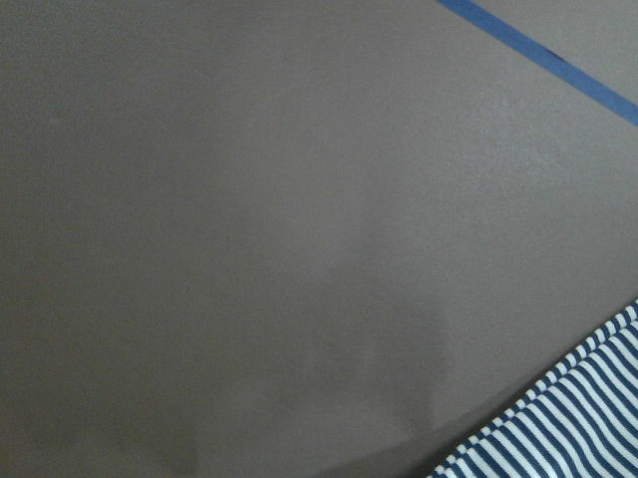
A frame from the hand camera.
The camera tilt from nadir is 13°.
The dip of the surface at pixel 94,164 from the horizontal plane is 0°.
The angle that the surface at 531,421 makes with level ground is 10°.
